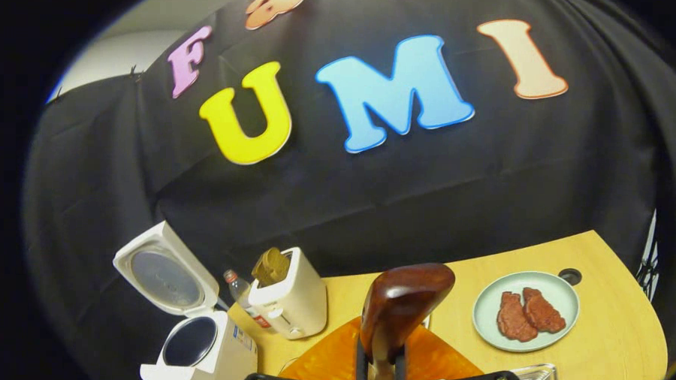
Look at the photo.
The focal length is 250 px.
How much distance lies between the small bottle near x=236, y=288 and the wooden spoon near x=402, y=302, point to point? Use a full sentence.

A straight line from the small bottle near x=236, y=288 to the wooden spoon near x=402, y=302 would be 54.2 cm long.

ok so the wooden spoon near x=402, y=302 and the open cooker near x=200, y=351, which one is further away from the camera in this shot
Use a full sentence.

Comparing the open cooker near x=200, y=351 and the wooden spoon near x=402, y=302, the more distant object is the open cooker.

So how far away from us is the small bottle near x=236, y=288 in this picture? Use a full sentence.

The camera depth at the small bottle near x=236, y=288 is 48.5 cm.

Figure out the depth difference between the pale green plate near x=557, y=289 and the closer surface at x=323, y=354
Use a full sentence.

The distance from the camera to the pale green plate near x=557, y=289 minus the distance to the surface at x=323, y=354 comes out to 18.5 cm.

Give the depth of the surface at x=227, y=183 relative to the camera. Use a full sentence.

From where the picture was taken, the surface at x=227, y=183 is about 76.2 cm away.

What's the distance to the surface at x=344, y=209 from the camera position? Tell me briefly.

The surface at x=344, y=209 is at a depth of 69.9 cm.

